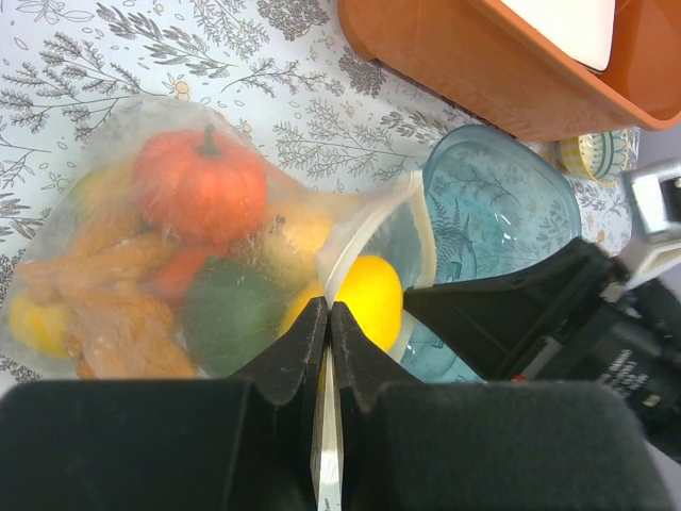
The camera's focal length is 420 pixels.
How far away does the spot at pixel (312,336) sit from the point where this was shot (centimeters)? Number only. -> 10.5
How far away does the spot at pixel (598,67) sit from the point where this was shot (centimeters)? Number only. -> 49.1
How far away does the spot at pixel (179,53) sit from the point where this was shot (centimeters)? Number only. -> 35.9
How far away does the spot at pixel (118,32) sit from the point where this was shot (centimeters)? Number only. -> 33.6
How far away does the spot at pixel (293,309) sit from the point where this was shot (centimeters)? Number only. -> 24.1
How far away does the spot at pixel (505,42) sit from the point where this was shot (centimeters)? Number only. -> 34.0
